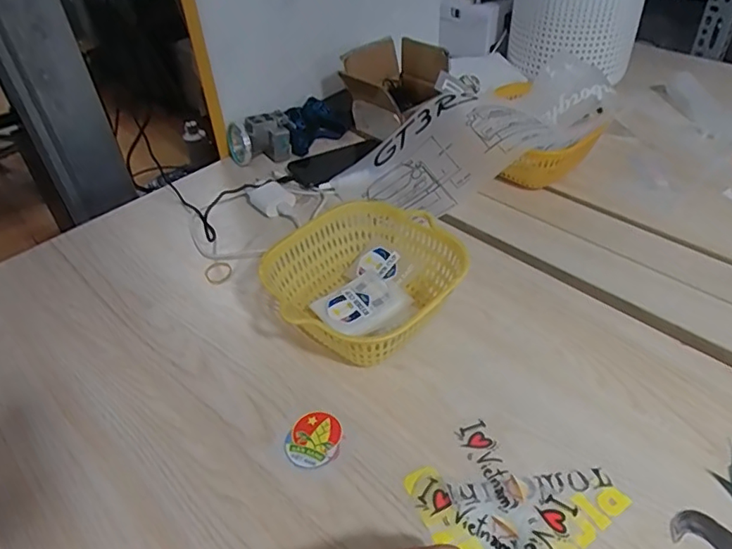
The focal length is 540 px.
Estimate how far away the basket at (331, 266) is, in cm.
49.5
